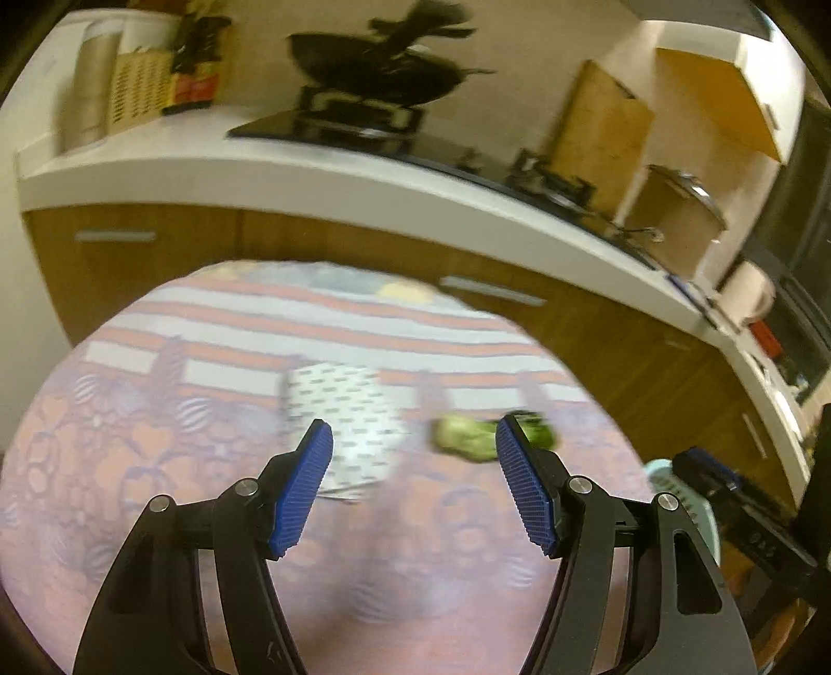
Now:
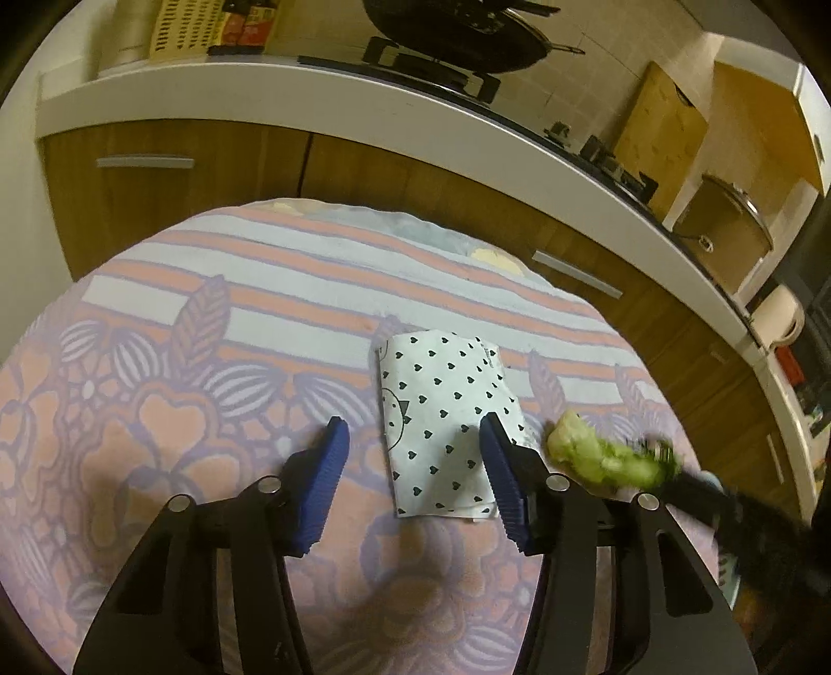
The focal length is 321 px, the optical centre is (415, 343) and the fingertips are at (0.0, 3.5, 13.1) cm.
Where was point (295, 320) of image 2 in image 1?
[229, 364]
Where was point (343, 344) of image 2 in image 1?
[262, 379]
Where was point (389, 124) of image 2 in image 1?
[299, 194]
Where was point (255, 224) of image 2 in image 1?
[201, 291]
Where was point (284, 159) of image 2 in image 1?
[225, 228]
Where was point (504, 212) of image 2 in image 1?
[413, 248]
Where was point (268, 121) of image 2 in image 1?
[207, 203]
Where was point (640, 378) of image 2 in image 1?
[549, 380]
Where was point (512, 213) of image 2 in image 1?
[420, 249]
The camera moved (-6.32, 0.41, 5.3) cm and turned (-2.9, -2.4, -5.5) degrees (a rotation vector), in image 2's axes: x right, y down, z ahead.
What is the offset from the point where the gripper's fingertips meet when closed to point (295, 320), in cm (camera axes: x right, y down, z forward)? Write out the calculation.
In image 1: (229, 364)
Lens distortion: too large to triangulate
Estimated depth ≈ 14.9 cm
Right of the camera ≈ -5.9 cm
Down from the camera ≈ -1.1 cm
From the fingertips = (right, down, depth) − fingertips = (-5.9, -1.1, 14.9) − (0.0, 3.5, 13.1) = (-5.9, -4.6, 1.8) cm
Between the fingers? no
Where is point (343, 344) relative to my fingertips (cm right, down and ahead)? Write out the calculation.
In image 1: (262, 379)
Lens distortion: too large to triangulate
Estimated depth ≈ 15.2 cm
Right of the camera = (x − centre x) × depth ÷ focal length = (343 − 415) × 15.2 ÷ 321 = -3.4 cm
Down from the camera = (y − centre y) × depth ÷ focal length = (344 − 343) × 15.2 ÷ 321 = 0.0 cm
From the fingertips = (right, down, depth) − fingertips = (-3.4, 0.0, 15.2) − (0.0, 3.5, 13.1) = (-3.4, -3.5, 2.1) cm
Between the fingers? no
